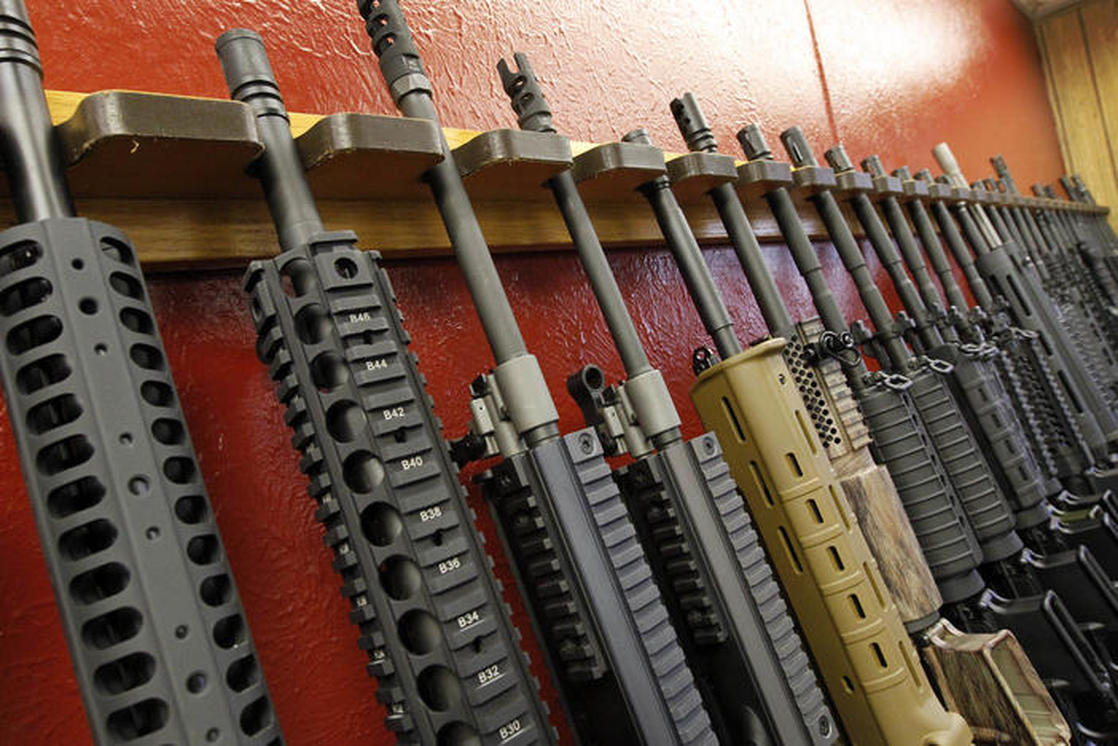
Tell me which of the rifle at <801, 517> and the perforated handguard at <389, 501> sits nearer to the lens. the perforated handguard
What width must the gripper clear to close on the perforated handguard at <389, 501>? 2.2 inches
